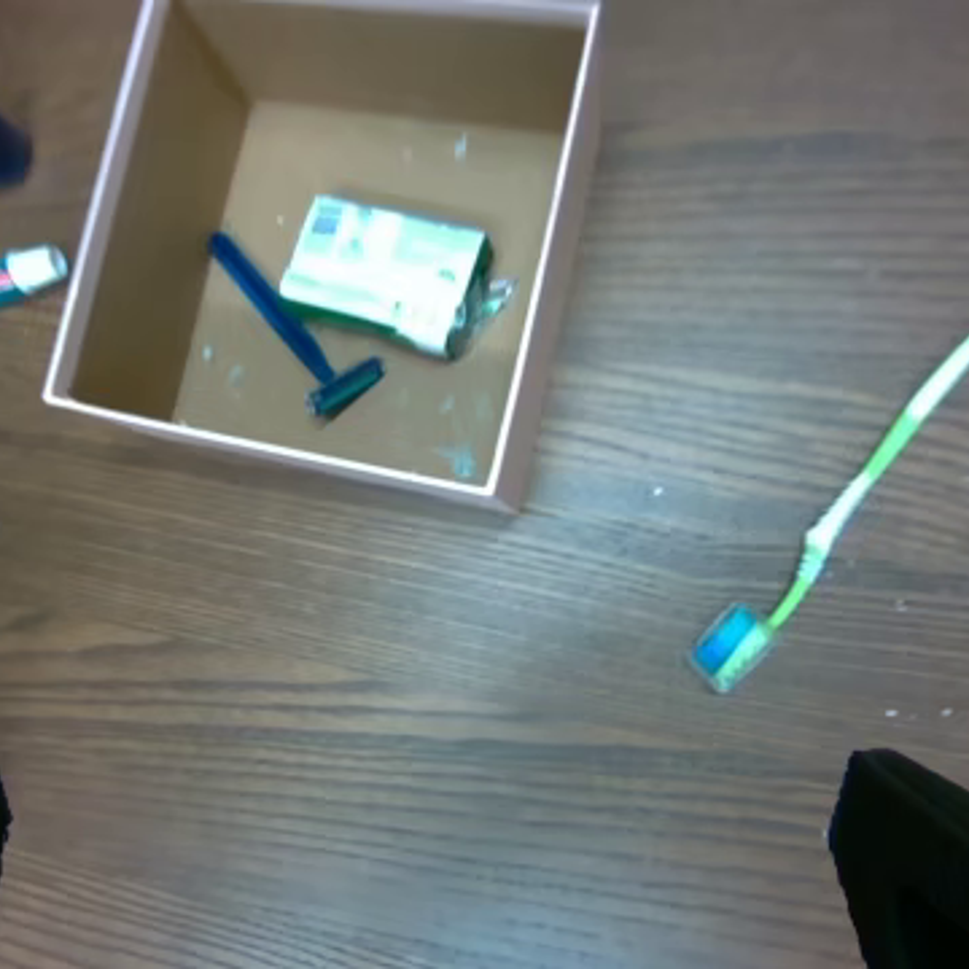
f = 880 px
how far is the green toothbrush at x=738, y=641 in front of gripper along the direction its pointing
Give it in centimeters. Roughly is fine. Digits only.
24

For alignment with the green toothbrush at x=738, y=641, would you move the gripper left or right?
right

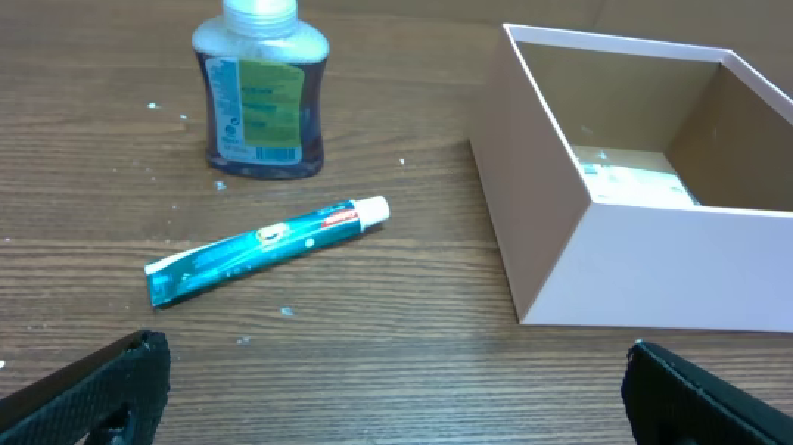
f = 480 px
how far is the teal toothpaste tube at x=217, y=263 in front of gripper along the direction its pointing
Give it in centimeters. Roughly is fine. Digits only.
15

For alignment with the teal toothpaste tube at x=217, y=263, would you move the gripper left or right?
left

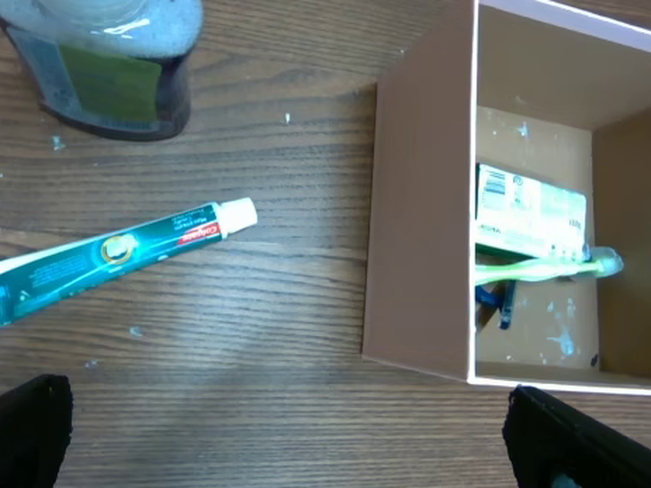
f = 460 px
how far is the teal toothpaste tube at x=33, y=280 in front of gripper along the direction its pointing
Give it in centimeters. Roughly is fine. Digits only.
13

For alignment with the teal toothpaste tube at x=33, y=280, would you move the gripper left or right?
left

